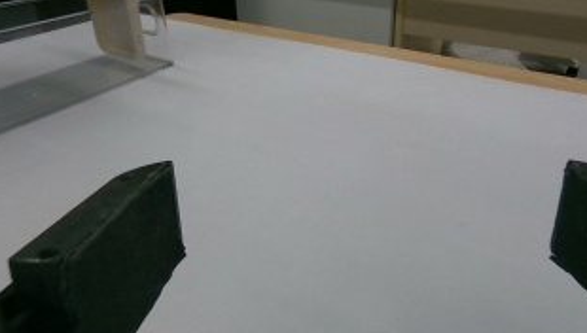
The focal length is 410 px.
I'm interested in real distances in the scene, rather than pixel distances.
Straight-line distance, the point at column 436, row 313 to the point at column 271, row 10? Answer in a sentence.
The real-world distance between the point at column 436, row 313 and the point at column 271, row 10 is approximately 68.8 in.

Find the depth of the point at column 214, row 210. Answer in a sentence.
From where the picture was taken, the point at column 214, row 210 is about 9.7 in away.

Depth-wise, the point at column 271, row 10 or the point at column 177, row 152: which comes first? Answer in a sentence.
Of the point at column 177, row 152 and the point at column 271, row 10, the one nearer the lens is the point at column 177, row 152.

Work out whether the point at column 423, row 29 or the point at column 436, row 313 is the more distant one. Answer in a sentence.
Ranking the point at column 423, row 29 and the point at column 436, row 313 by depth, the farther comes out as the point at column 423, row 29.

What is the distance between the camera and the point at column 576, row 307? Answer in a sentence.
Looking through the camera, the point at column 576, row 307 is about 6.8 in away.

